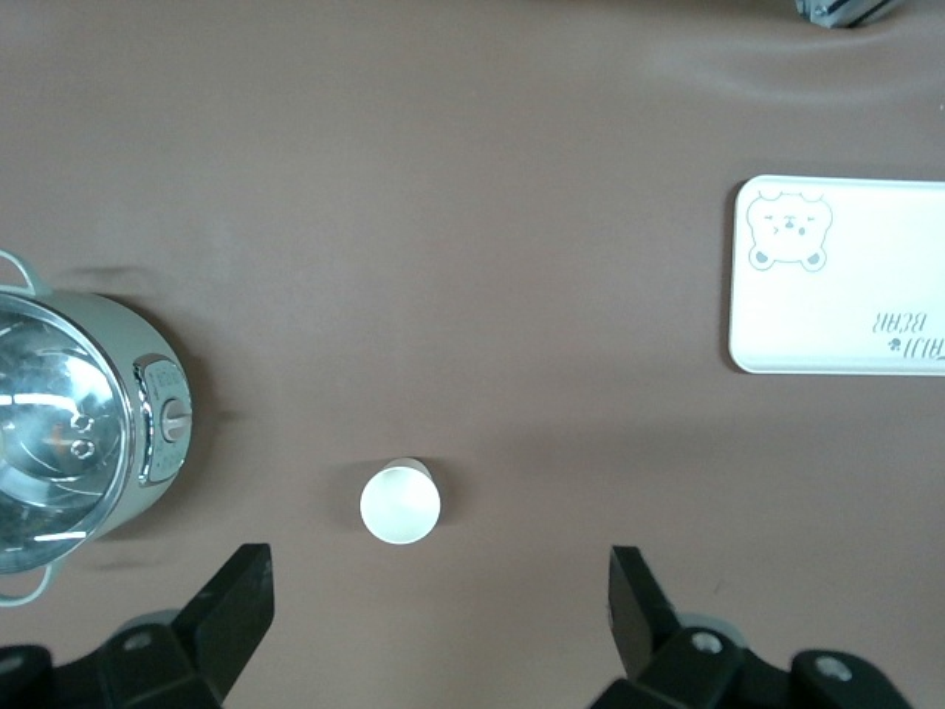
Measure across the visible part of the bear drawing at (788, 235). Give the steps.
Real size ≈ 7.7 cm
Endpoints: (788, 261), (790, 193)
Size in the image = √((790 − 788)² + (261 − 193)²) = 68 px
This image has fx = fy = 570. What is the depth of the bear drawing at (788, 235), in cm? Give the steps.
Depth = focal length × real size ÷ size in the image = 570 × 7.7 ÷ 68 = 64.5 cm
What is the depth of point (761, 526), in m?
0.670
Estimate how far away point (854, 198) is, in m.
0.651
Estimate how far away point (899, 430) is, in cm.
67.5
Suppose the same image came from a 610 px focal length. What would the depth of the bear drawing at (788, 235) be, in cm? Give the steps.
Depth = focal length × real size ÷ size in the image = 610 × 7.7 ÷ 68 = 69.1 cm
